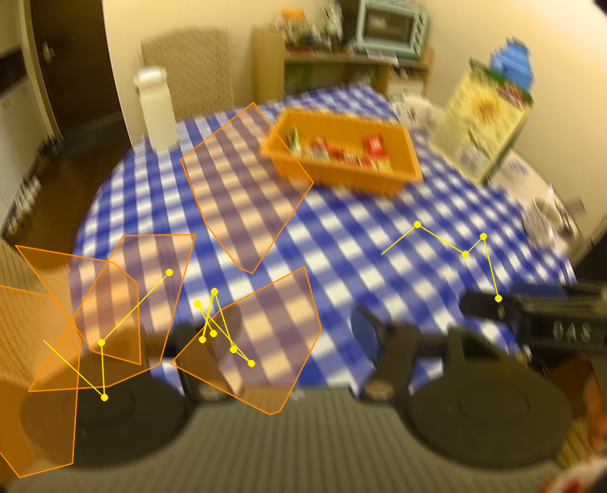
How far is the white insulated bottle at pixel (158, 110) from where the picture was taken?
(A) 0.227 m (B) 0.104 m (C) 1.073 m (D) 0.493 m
(D)
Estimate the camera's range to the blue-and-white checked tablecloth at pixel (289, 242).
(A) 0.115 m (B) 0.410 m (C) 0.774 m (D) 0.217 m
(B)
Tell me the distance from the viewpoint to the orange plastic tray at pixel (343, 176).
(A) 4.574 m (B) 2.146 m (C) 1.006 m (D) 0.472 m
(D)
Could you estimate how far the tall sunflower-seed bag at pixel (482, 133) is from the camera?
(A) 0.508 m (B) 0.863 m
(A)
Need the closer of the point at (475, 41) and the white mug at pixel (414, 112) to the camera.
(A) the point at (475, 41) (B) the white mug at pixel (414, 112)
(B)
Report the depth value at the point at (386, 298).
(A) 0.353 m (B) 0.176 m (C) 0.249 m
(A)
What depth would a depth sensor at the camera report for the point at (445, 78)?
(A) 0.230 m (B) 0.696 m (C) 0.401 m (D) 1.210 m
(D)
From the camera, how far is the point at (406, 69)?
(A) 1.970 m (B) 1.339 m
(B)
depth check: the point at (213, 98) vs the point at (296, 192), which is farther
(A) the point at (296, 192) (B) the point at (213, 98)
(B)
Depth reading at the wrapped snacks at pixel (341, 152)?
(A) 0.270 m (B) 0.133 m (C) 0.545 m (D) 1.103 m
(C)
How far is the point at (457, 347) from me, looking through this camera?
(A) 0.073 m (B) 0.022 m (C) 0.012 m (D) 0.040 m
(A)
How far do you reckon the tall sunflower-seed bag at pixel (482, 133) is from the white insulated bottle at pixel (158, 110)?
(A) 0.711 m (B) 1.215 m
(A)
